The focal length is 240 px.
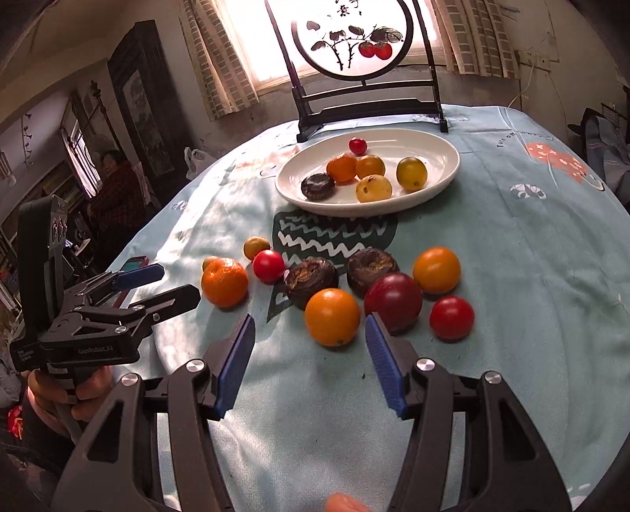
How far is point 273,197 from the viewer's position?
1.141 feet

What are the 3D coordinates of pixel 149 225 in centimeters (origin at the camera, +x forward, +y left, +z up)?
(44.8, 35.9, 7.0)

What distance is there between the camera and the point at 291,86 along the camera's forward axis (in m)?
1.055

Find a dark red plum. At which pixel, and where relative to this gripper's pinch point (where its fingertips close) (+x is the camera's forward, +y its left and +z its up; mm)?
[392,301], offset (13, -49, 9)

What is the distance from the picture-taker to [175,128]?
1.320 m

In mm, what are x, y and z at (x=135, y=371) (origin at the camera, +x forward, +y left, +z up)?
(182, 185, -120)

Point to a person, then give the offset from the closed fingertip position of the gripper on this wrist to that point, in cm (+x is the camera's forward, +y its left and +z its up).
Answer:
[114, 189], offset (121.4, 150.9, 55.3)

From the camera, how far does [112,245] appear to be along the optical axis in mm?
1376

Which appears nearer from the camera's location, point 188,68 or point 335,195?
point 335,195

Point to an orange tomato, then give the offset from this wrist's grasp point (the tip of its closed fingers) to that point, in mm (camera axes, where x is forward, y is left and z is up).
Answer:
[332,316], offset (19, -11, -1)

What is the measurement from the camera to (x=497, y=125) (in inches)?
14.01

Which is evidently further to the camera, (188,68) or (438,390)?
(188,68)

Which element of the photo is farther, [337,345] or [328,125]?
[328,125]

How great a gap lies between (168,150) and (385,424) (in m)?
1.846

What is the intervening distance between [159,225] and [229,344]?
0.454 meters

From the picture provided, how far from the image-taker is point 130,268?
1.123 ft

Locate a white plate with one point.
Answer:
(445, 173)

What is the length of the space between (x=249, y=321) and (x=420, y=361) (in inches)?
3.05

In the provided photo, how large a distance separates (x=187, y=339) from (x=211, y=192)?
34.4cm

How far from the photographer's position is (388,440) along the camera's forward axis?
0.333 ft

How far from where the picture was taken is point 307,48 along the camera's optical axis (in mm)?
448

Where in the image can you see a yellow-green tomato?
[412,173]
